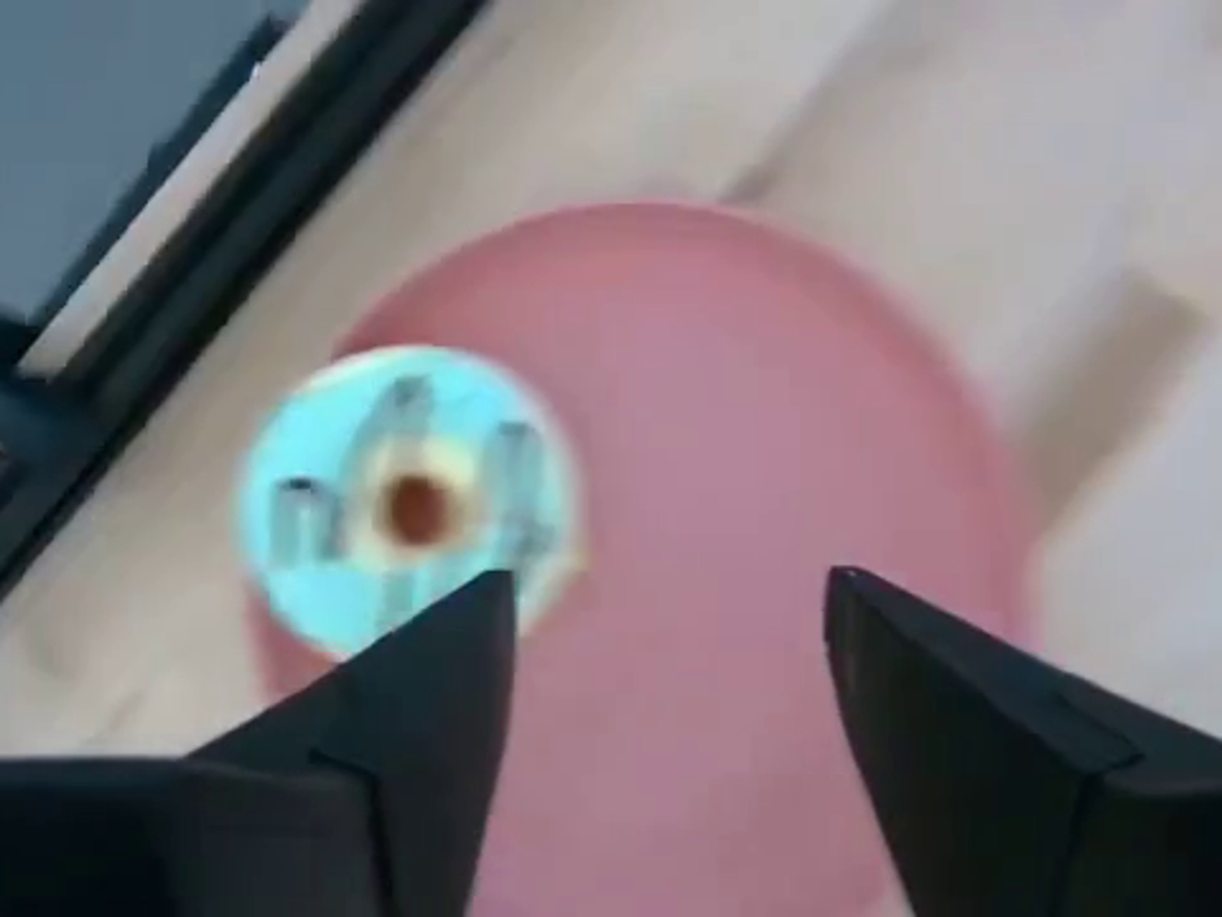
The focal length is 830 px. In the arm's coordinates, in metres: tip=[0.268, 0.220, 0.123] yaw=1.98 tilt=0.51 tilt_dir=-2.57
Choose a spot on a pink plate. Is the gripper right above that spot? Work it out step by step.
Pink plate: at (803, 459)
Going straight down, the gripper lands at: (679, 602)
Offset right in the image ≈ 0.034 m
Offset up in the image ≈ 0.039 m
Image right, in the arm's axes = (cos(yaw), sin(yaw)) = (cos(1.98), sin(1.98)) = (-0.398, 0.917)
Image up, in the arm's axes = (-sin(yaw), cos(yaw)) = (-0.917, -0.398)
Move = offset right * image right + offset up * image up = 0.034 * (-0.398, 0.917) + 0.039 * (-0.917, -0.398) = (-0.049, 0.016) m
New position = tip + move = (0.268, 0.220) + (-0.049, 0.016) = (0.219, 0.236) m
Length of the move = sqrt((-0.049)^2 + 0.016^2) = 0.052 m
Lined up (within 0.02 m)? 0.052 >= 0.02, so no
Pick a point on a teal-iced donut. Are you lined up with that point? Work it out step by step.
Teal-iced donut: at (406, 497)
Going straight down, the gripper lands at: (679, 602)
Offset right in the image ≈ -0.067 m
Offset up in the image ≈ 0.025 m
Image right, in the arm's axes = (cos(yaw), sin(yaw)) = (cos(1.98), sin(1.98)) = (-0.398, 0.917)
Image up, in the arm's axes = (-sin(yaw), cos(yaw)) = (-0.917, -0.398)
Move = offset right * image right + offset up * image up = -0.067 * (-0.398, 0.917) + 0.025 * (-0.917, -0.398) = (0.004, -0.071) m
New position = tip + move = (0.268, 0.220) + (0.004, -0.071) = (0.272, 0.149) m
Length of the move = sqrt(0.004^2 + (-0.071)^2) = 0.071 m
Lined up (within 0.02 m)? 0.071 >= 0.02, so no
